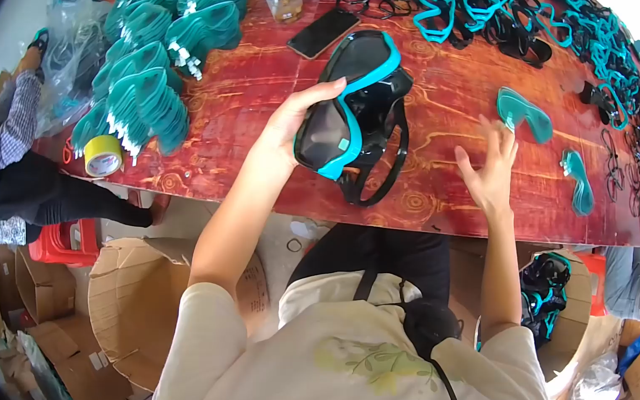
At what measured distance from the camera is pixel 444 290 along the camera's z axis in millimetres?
497

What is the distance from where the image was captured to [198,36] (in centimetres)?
40.5

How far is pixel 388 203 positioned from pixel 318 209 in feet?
0.371

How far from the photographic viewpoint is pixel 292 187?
0.411 metres

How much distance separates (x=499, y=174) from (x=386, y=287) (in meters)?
0.277

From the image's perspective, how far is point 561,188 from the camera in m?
0.381

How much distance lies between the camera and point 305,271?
0.563m

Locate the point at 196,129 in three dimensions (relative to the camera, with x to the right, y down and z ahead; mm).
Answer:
(-242, -134, 446)

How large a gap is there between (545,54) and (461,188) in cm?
46.6

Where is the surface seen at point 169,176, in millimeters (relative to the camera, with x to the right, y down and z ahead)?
(-292, -43, 438)

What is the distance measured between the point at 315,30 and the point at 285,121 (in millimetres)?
437

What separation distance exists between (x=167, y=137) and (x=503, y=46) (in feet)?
2.463

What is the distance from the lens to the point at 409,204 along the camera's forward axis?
1.324 ft

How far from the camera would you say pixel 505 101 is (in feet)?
1.245

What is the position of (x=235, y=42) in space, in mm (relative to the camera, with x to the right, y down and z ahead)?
(-183, -319, 439)

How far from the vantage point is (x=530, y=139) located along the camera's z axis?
1.299 ft

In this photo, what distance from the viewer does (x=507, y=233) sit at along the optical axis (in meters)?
0.313
